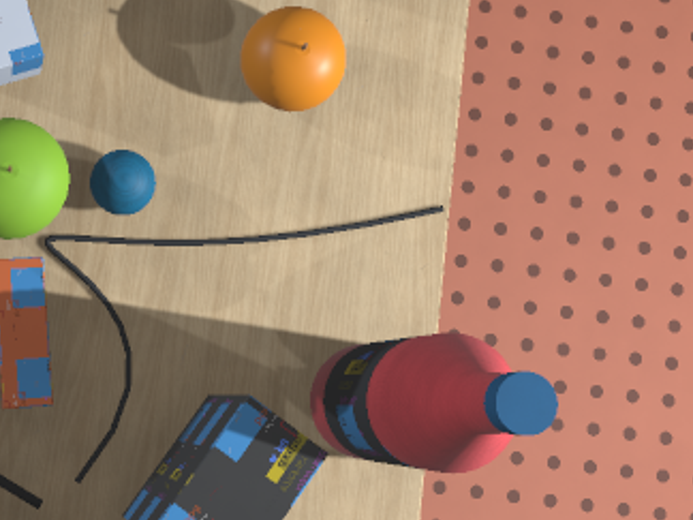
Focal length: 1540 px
Let me know the depth of the box at [225, 486]. Answer in a sentence. The range from the camera to the box at [225, 486] is 85.0 centimeters.
Tell which is farther away: the spot at [480, 95] or the ball at [122, 182]. Answer in a sentence. Seen from the camera, of the spot at [480, 95] and the ball at [122, 182] the further one is the spot at [480, 95].
i need the depth for the spot at [351, 409]
Answer in a sentence. In camera coordinates, the spot at [351, 409] has a depth of 91.3 centimeters.
what is distance between the box at [225, 486] and the ball at [122, 182]
Answer in a sentence. A string stretched from the box at [225, 486] to the ball at [122, 182] would measure 22.1 centimeters.
Guess how far the spot at [276, 326] is from the lens. Answer in a sentence. The spot at [276, 326] sits 102.3 centimeters from the camera.
What's the camera depth reading for the spot at [118, 319]? Answer in a sentence. The distance between the camera and the spot at [118, 319] comes out to 99.4 centimeters.
